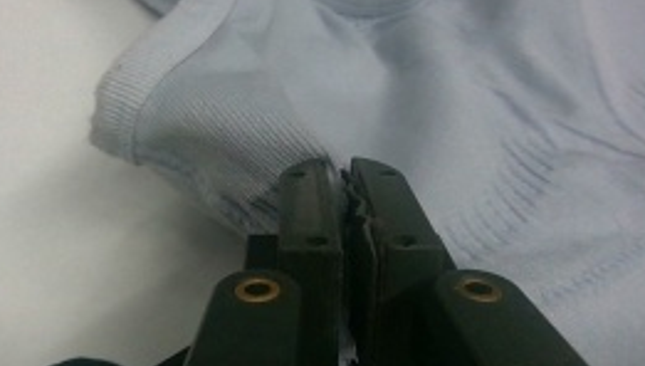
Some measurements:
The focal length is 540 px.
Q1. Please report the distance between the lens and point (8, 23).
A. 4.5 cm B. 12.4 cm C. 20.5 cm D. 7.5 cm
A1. C

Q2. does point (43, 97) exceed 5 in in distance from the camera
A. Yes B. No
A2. A

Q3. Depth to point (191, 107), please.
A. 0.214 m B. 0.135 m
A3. B

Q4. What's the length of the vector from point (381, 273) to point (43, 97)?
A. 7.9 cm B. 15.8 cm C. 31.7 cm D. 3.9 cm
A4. B

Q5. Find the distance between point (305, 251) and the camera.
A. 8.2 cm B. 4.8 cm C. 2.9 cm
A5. A

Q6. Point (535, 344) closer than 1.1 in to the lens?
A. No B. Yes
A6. A

